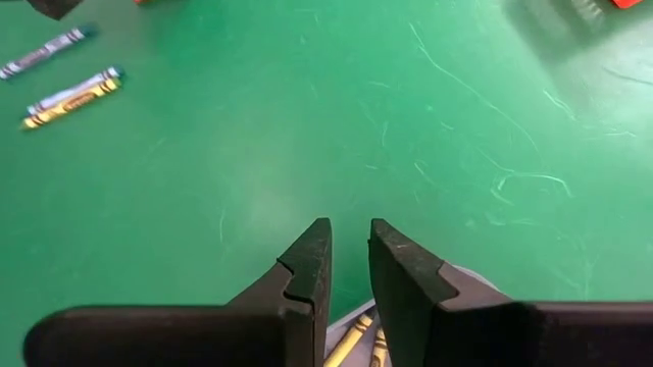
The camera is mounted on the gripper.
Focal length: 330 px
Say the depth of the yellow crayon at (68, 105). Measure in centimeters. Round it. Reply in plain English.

In camera coordinates, the yellow crayon at (68, 105) has a depth of 27 cm.

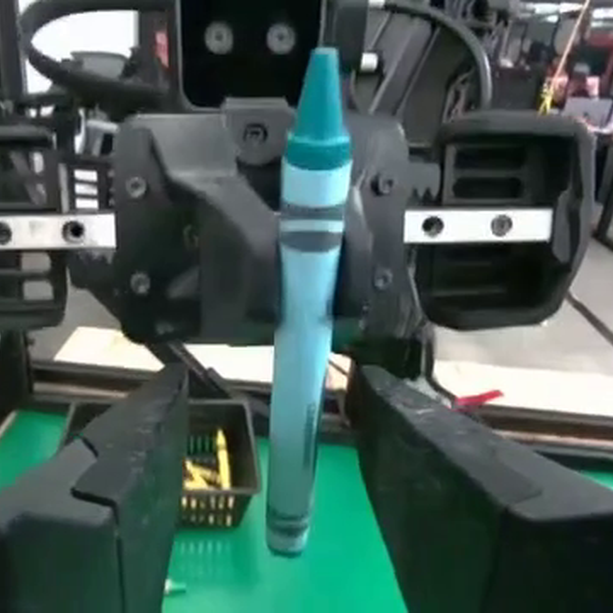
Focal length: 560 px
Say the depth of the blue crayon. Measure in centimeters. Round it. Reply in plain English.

In camera coordinates, the blue crayon has a depth of 7 cm.

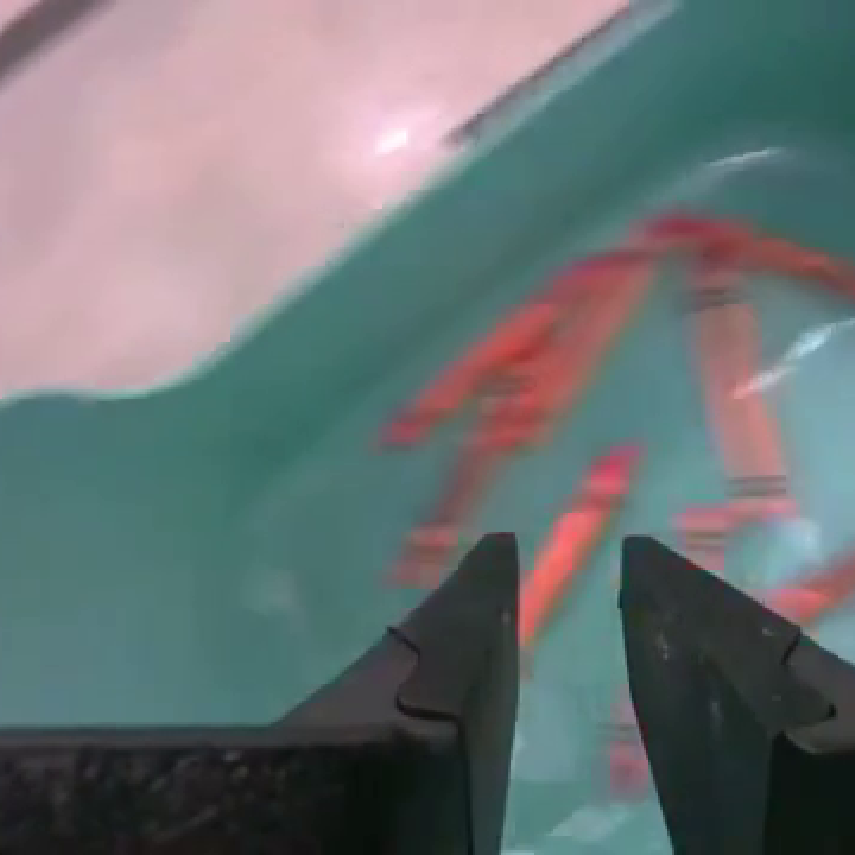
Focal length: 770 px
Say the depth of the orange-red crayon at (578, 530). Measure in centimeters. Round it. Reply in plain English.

In camera coordinates, the orange-red crayon at (578, 530) has a depth of 24 cm.

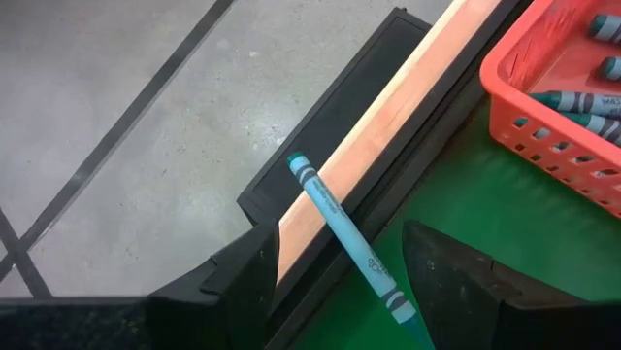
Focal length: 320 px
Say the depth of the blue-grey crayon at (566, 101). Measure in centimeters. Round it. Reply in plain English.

In camera coordinates, the blue-grey crayon at (566, 101) has a depth of 13 cm.

